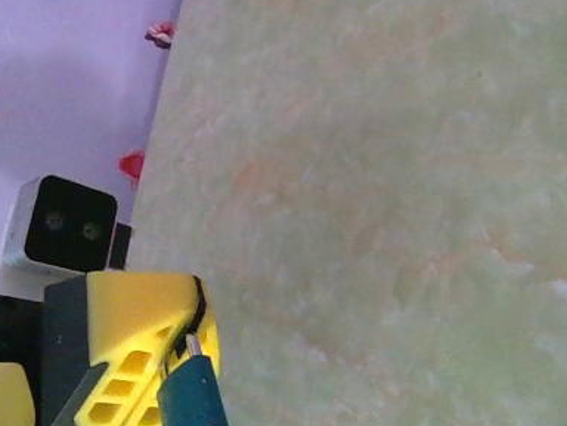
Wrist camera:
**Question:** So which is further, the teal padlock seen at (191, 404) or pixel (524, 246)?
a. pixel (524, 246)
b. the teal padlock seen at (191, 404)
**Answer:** a.

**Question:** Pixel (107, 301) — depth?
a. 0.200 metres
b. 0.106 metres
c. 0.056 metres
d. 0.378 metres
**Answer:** a.

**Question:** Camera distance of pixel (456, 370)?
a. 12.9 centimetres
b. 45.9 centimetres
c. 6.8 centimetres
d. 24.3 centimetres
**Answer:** d.

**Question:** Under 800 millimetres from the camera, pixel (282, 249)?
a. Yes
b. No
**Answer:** a.

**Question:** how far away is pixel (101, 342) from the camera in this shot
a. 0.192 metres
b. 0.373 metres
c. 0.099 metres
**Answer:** a.

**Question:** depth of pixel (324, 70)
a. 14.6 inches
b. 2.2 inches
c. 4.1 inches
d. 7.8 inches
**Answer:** a.

